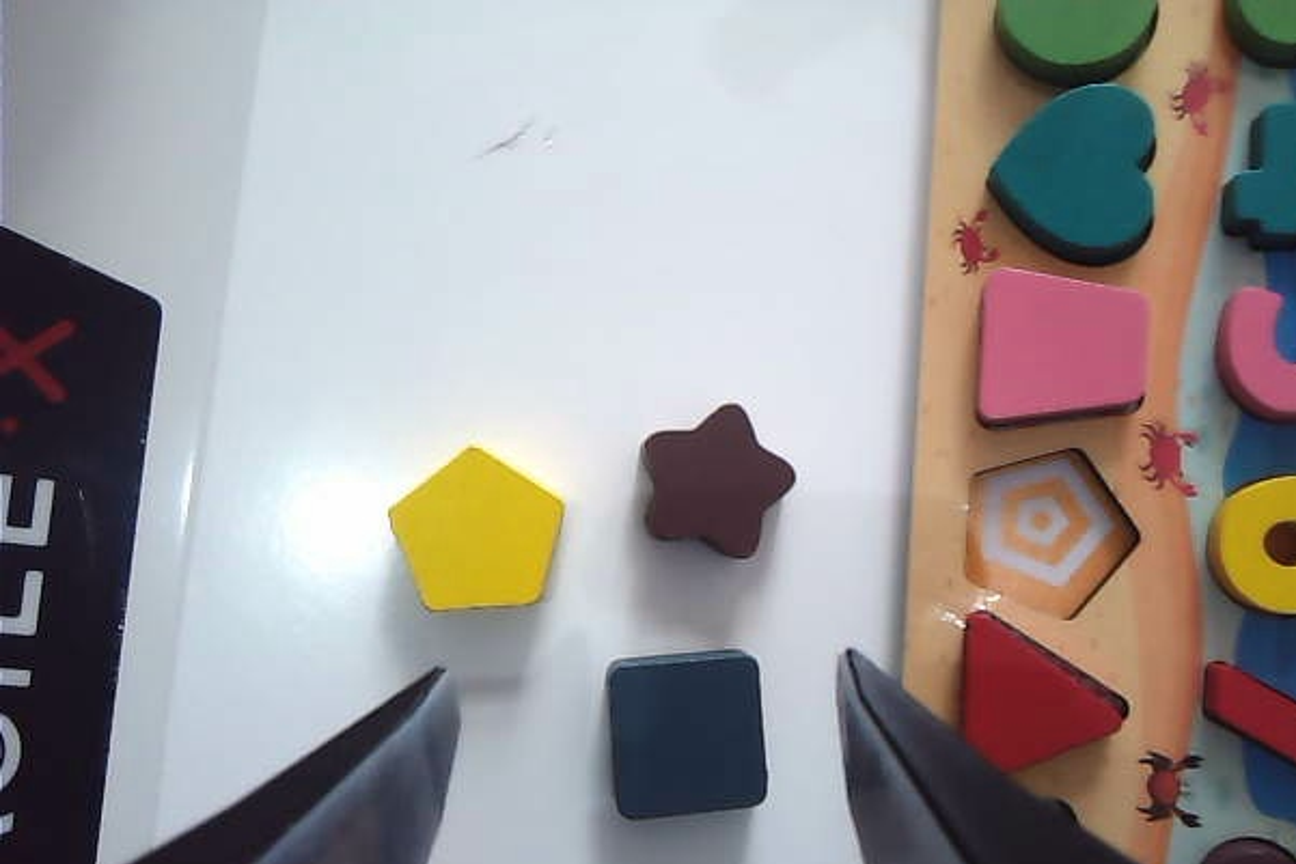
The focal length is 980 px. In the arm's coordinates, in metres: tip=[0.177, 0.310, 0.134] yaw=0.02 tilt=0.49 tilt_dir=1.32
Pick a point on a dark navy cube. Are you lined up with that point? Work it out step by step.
Dark navy cube: pixel (682, 709)
Where the gripper would land: (597, 636)
Offset right in the image ≈ 0.018 m
Offset up in the image ≈ -0.013 m
Image right, in the arm's axes = (cos(yaw), sin(yaw)) = (cos(0.02), sin(0.02)) = (1.000, 0.020)
Image up, in the arm's axes = (-sin(yaw), cos(yaw)) = (-0.020, 1.000)
Move = offset right × image right + offset up × image up = 0.018 × (1.000, 0.020) + (-0.013) × (-0.020, 1.000) = (0.018, -0.013) m
Goal = tip + move = (0.177, 0.310) + (0.018, -0.013) = (0.195, 0.297) m
Length of the move = √(0.018² + (-0.013)²) = 0.022 m
Lined up (within 0.02 m)? 0.022 ≥ 0.02, so no
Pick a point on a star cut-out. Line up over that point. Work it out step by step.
Star cut-out: pixel (717, 479)
Where the gripper would land: (597, 636)
Offset right in the image ≈ 0.022 m
Offset up in the image ≈ 0.037 m
Image right, in the arm's axes = (cos(yaw), sin(yaw)) = (cos(0.02), sin(0.02)) = (1.000, 0.020)
Image up, in the arm's axes = (-sin(yaw), cos(yaw)) = (-0.020, 1.000)
Move = offset right × image right + offset up × image up = 0.022 × (1.000, 0.020) + 0.037 × (-0.020, 1.000) = (0.021, 0.037) m
Goal = tip + move = (0.177, 0.310) + (0.021, 0.037) = (0.198, 0.347) m
Length of the move = √(0.021² + 0.037²) = 0.043 m
Lined up before moving (within 0.02 m)? 0.043 ≥ 0.02, so no
